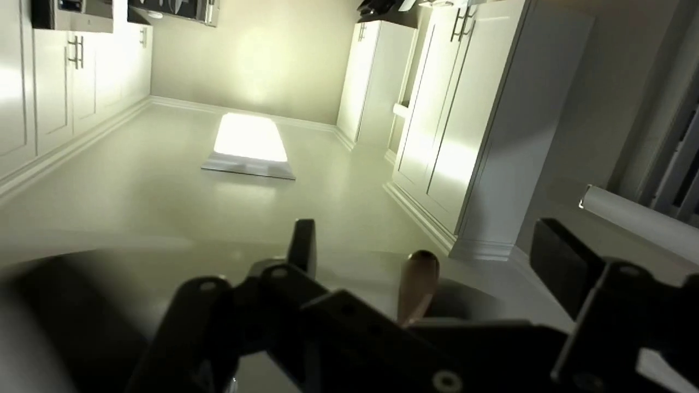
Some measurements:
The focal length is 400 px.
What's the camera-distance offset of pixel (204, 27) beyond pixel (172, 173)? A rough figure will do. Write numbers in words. Five feet
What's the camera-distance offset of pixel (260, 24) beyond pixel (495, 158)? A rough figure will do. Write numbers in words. Six feet
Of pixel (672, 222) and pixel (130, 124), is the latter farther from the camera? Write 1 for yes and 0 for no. 1
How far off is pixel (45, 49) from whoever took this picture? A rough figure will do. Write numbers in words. Five feet
